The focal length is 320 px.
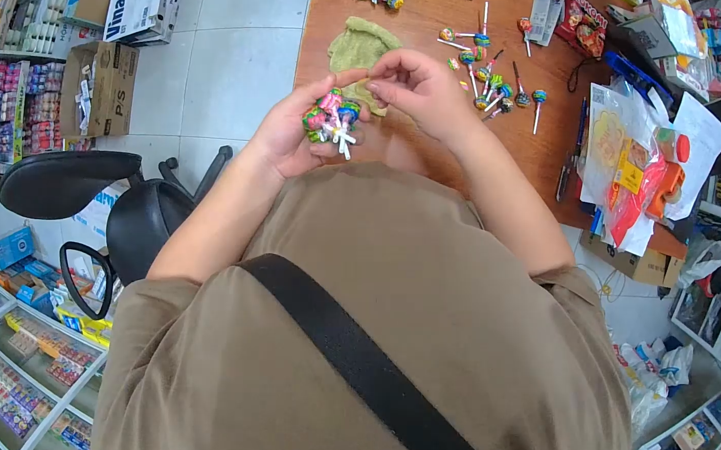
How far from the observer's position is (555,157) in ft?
1.68

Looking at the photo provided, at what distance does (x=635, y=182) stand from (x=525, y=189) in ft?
1.16

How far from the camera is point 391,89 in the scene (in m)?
0.27

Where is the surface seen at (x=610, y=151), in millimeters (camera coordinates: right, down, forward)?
(445, -129, 413)

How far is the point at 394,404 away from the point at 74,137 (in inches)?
66.31

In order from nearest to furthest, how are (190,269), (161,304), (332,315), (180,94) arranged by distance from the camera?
(332,315)
(161,304)
(190,269)
(180,94)

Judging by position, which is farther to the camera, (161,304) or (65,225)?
(65,225)

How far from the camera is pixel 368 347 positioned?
15.2 centimetres

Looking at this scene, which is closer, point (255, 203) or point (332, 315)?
point (332, 315)

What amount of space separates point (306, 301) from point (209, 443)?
3.72 inches

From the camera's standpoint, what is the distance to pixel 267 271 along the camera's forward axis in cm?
18.6

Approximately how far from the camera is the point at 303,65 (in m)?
0.46

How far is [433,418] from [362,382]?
4.0cm

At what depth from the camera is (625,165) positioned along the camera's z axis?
0.41 m

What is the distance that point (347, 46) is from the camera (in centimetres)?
44.4

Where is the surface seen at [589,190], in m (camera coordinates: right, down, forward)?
(0.401, -0.060, 0.439)

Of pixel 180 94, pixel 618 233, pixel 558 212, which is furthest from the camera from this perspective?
pixel 180 94

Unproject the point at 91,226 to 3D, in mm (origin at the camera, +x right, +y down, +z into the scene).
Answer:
(-1394, 8, 1191)

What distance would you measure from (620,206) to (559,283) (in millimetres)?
334

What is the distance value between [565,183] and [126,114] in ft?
5.47

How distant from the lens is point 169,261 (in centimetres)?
28.8

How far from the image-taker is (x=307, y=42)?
17.82 inches

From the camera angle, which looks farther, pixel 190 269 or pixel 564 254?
pixel 564 254
